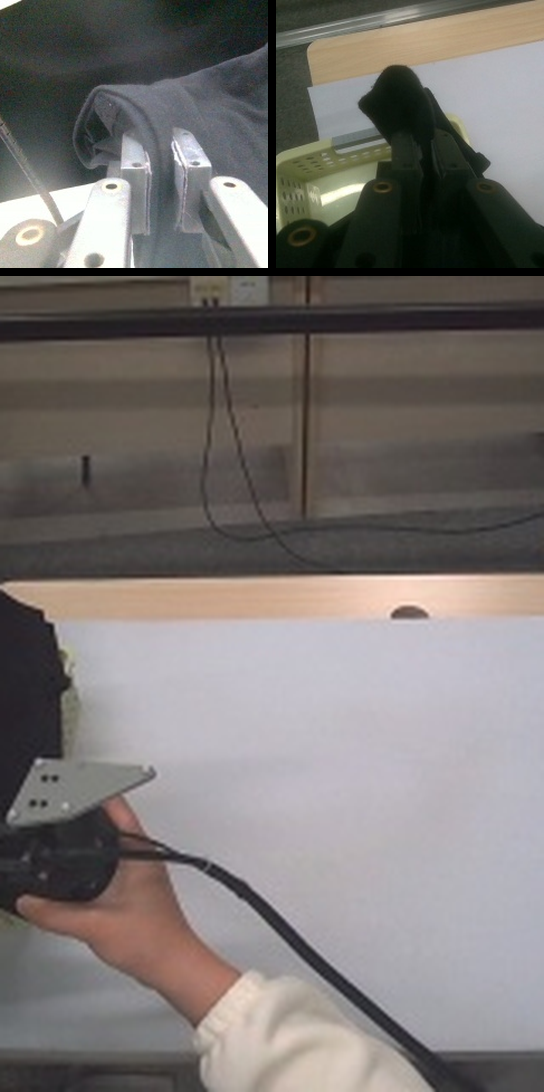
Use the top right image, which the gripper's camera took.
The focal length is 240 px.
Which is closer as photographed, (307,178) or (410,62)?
(307,178)

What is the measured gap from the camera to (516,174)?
13.83 inches

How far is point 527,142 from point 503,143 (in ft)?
0.125

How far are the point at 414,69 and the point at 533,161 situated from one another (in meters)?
0.223

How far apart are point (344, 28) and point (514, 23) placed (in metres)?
0.972

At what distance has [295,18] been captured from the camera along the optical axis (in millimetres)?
1205

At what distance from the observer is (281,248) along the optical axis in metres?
0.053

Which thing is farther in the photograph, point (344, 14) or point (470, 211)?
point (344, 14)

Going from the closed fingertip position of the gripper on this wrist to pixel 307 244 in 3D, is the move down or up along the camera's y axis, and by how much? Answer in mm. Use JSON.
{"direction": "down", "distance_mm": 18}

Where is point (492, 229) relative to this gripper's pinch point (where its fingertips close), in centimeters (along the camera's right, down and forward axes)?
(1.6, 1.5, -5.7)

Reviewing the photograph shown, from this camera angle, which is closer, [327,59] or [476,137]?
[476,137]

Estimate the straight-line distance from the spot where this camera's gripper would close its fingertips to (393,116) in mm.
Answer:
21

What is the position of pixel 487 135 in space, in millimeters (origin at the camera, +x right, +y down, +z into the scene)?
(114, 2, 365)

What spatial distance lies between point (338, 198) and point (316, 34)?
1.109m

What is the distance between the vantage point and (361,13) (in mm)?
1262

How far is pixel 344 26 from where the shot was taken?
1.218 metres

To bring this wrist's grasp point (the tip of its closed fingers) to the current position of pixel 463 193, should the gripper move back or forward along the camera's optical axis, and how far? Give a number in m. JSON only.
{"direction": "back", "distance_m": 0.037}

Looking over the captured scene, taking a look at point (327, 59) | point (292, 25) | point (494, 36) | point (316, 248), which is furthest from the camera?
point (292, 25)

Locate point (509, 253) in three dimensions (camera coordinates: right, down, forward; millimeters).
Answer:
(20, 24, 50)

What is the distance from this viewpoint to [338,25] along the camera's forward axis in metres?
1.217

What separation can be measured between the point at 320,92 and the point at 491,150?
267 mm

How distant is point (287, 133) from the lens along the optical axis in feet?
3.338

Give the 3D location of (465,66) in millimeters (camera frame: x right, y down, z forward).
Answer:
(89, -110, 398)

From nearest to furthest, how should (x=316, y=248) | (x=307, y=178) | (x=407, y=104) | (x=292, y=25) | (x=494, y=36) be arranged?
(x=316, y=248) < (x=407, y=104) < (x=307, y=178) < (x=494, y=36) < (x=292, y=25)

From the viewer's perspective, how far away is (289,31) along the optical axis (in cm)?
116.9

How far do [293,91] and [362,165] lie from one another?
2.999ft

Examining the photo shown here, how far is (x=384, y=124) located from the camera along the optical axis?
0.127 meters
